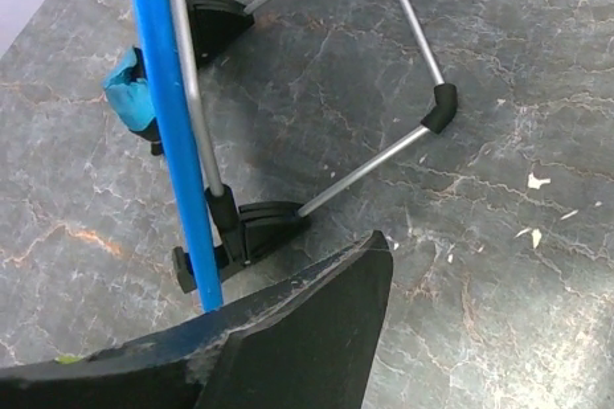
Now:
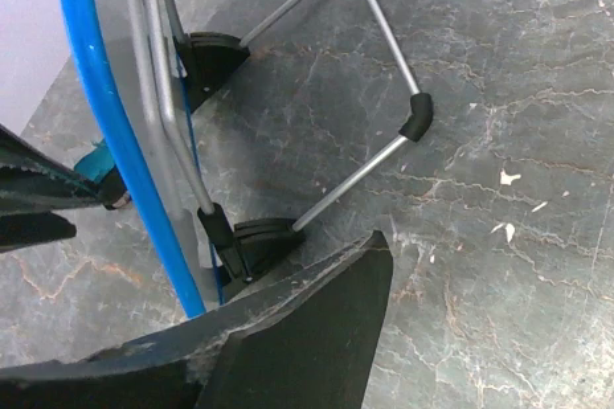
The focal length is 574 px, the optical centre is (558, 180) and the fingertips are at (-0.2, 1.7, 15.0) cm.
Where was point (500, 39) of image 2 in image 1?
[534, 34]
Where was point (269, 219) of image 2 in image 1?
[273, 201]
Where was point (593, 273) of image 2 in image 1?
out of view
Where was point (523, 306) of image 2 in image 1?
[547, 316]
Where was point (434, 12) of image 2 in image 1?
out of view
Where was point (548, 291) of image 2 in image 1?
[575, 303]
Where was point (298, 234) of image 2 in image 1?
[303, 220]
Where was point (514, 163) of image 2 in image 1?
[543, 167]
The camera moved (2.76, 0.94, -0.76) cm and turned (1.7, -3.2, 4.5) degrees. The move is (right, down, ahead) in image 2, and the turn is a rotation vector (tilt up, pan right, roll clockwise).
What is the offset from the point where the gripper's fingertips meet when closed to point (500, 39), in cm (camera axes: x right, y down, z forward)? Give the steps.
Match in image 1: (534, 34)
Lens distortion: small
Without the rotation = (534, 34) rotated by (-1.7, 3.2, -4.5) degrees = (555, 53)
Parallax in x = 555 - 500 = 55 px
Pixels from centre = 555 - 558 = -3 px
Depth = (focal length · move right - pixels from centre · move ahead) / parallax = (574 · 2.76 - (-3) · (-0.76)) / 55 = (1584.24 - 2.28) / 55 = 1581.96 / 55 = 28.8 cm
Right of the camera = (x - centre x) · depth / focal length = (500 - 558) · 28.8 / 574 = -2.9 cm
Down from the camera = (y - centre y) · depth / focal length = (39 - 180) · 28.8 / 574 = -7.1 cm
From the fingertips = (right, down, depth) - fingertips = (-2.9, -7.1, 28.8) - (-0.2, 1.7, 15.0) = (-2.7, -8.8, 13.8) cm
Would the fingertips close on that exact spot? no
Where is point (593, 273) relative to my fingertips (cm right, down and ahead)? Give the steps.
Match in image 1: out of view, so can't triangulate
Estimated depth ≈ 22.7 cm
Right of the camera = (x - centre x) · depth / focal length = (593 - 558) · 22.7 / 574 = 1.4 cm
Down from the camera = (y - centre y) · depth / focal length = (273 - 180) · 22.7 / 574 = 3.7 cm
From the fingertips = (right, down, depth) - fingertips = (1.4, 3.7, 22.7) - (-0.2, 1.7, 15.0) = (1.6, 2.0, 7.7) cm
Would the fingertips close on that exact spot? no
